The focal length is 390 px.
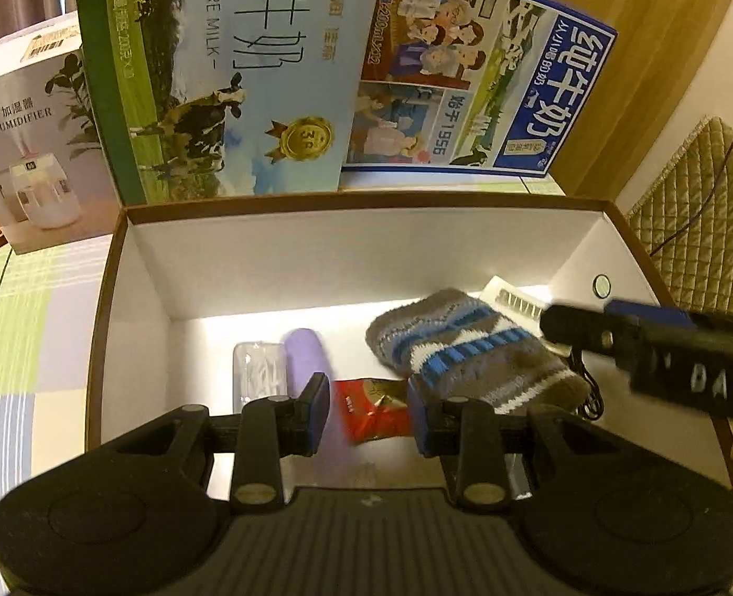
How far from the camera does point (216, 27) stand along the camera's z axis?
0.194 metres

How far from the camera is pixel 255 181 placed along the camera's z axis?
32.4 centimetres

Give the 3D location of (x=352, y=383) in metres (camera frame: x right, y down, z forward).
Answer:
(-0.009, 0.055, 0.249)

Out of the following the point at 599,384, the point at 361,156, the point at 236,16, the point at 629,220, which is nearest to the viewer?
the point at 236,16

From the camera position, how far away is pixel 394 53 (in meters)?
0.293

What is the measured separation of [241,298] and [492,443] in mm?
223

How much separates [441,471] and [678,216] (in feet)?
2.433

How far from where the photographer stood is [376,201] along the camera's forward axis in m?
0.218

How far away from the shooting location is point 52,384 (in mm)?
221

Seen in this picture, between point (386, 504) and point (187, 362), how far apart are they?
237mm

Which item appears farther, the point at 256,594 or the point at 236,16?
the point at 236,16

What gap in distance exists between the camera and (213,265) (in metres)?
0.230

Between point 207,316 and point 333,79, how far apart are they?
0.203m

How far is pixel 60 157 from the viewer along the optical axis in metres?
0.219

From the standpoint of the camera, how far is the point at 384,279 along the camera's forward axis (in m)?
0.284

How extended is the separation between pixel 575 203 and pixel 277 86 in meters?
0.238

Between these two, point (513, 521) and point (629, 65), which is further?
point (629, 65)

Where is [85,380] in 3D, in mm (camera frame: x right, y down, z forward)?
(-208, 63, 231)

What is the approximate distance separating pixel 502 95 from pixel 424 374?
0.304 m

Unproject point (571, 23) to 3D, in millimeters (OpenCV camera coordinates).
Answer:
(204, -272, 279)

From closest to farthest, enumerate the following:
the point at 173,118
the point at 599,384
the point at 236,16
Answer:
the point at 236,16, the point at 173,118, the point at 599,384

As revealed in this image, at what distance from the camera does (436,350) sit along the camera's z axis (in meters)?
0.227

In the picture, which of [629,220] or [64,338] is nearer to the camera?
[64,338]
